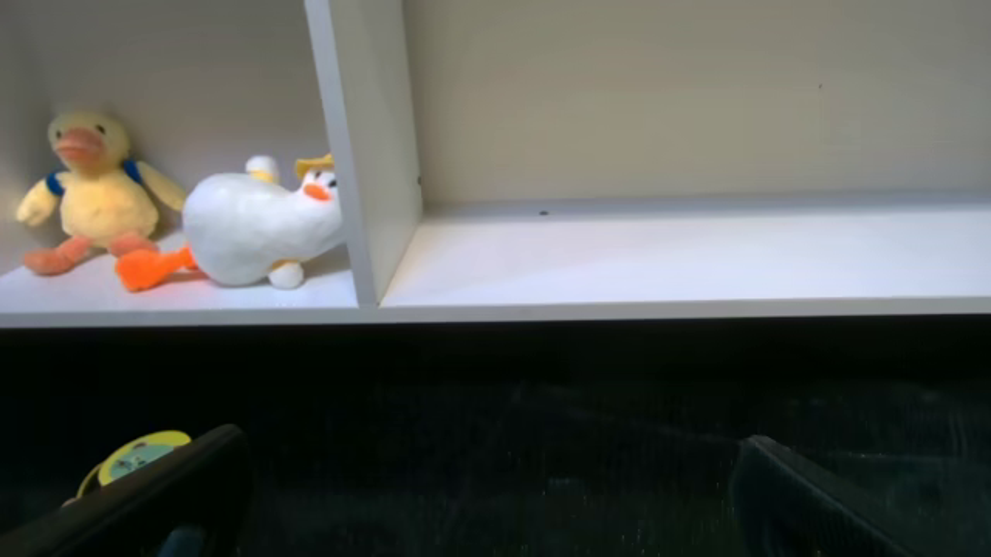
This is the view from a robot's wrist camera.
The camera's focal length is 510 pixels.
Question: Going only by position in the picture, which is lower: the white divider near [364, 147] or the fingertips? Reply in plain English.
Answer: In the picture, the fingertips appear lower than the white divider near [364, 147].

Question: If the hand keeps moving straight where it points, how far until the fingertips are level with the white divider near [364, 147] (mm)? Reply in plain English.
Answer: About 229 mm, forward only.

